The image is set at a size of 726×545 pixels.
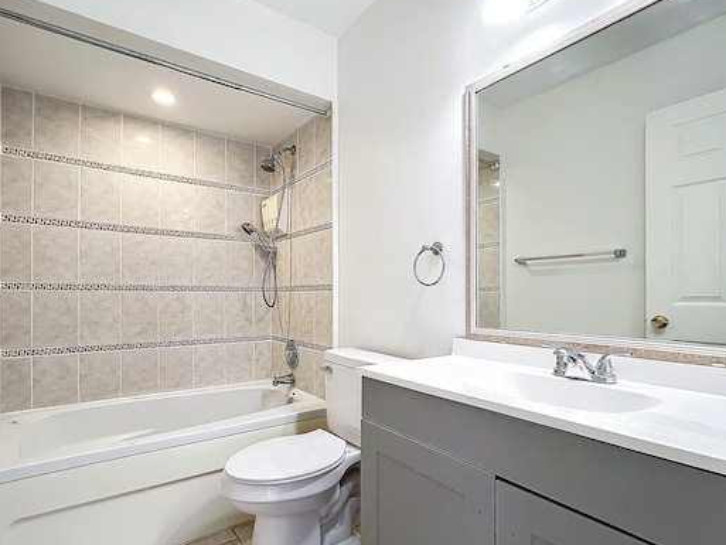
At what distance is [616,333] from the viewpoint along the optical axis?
1.15m

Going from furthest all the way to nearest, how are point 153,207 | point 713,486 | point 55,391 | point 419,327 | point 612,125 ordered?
point 153,207 → point 55,391 → point 419,327 → point 612,125 → point 713,486

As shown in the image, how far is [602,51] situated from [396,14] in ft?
3.27

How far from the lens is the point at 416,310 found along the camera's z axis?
5.66 ft

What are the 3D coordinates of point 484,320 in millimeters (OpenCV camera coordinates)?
(439, 181, 1467)

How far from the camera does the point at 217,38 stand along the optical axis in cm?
185

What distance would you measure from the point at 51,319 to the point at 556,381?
2.42 m

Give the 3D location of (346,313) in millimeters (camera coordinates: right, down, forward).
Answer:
(-100, 233, 2167)

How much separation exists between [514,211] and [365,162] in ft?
2.85

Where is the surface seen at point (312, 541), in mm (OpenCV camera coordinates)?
(-198, 1038, 1446)

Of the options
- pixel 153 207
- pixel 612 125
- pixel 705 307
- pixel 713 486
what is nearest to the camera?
pixel 713 486

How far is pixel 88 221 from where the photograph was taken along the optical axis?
2183 mm

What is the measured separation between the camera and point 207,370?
8.31 feet

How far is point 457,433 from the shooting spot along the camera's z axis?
95 centimetres

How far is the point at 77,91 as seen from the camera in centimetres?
206

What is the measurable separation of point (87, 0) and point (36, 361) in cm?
172

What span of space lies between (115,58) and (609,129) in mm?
2010

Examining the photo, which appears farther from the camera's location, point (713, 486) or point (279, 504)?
point (279, 504)

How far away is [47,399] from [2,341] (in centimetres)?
38

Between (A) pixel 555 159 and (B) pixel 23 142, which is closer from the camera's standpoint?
(A) pixel 555 159

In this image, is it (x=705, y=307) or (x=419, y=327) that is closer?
(x=705, y=307)

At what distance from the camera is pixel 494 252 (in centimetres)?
148

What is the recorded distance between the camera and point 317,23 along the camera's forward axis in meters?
2.16
